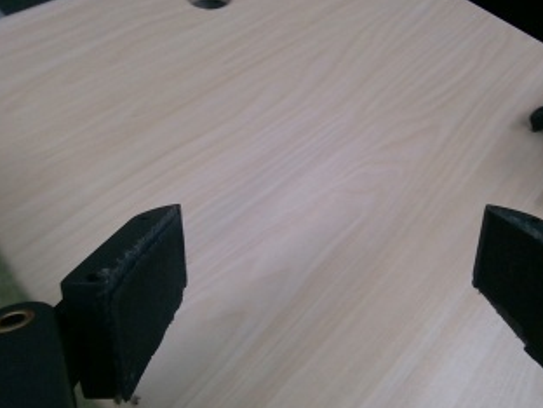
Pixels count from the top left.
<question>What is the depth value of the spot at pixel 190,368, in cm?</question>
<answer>~22.6cm</answer>
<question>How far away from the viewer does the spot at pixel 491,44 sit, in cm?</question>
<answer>~40.6cm</answer>
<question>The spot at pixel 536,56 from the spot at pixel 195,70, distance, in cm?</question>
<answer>~37.3cm</answer>
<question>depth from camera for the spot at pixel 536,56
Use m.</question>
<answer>~0.400m</answer>
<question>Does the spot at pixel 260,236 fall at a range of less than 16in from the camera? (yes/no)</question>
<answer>yes</answer>
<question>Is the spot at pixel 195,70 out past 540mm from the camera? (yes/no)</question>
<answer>no</answer>
